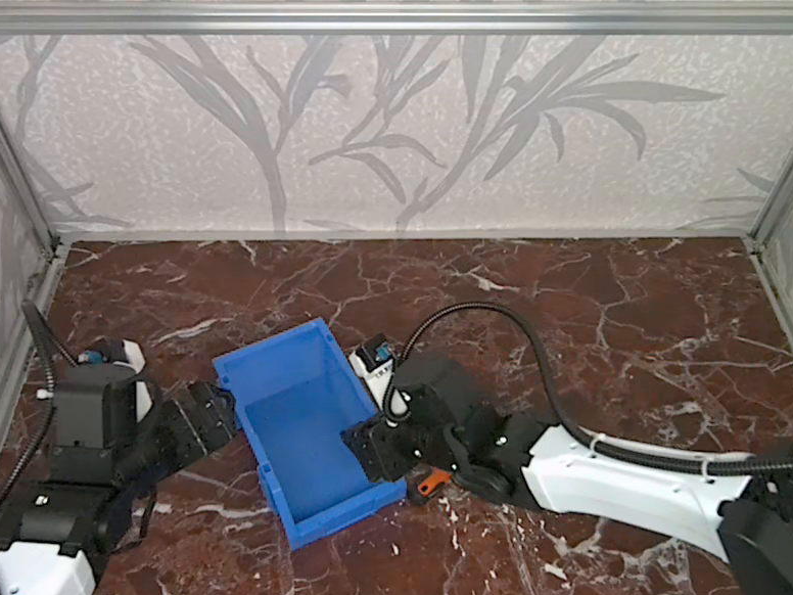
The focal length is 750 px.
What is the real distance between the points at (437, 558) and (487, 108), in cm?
63.0
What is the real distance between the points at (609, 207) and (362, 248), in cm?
41.8
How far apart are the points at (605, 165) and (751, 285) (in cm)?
29.7
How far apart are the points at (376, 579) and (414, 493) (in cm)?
10.9
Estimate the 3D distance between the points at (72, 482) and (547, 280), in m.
0.800
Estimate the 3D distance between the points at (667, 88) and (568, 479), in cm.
69.6
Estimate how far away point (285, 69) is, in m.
1.046
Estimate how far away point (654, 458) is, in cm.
55.6
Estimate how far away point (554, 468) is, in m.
0.610
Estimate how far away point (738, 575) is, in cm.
49.0
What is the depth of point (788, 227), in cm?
122.4
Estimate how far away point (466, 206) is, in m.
1.241
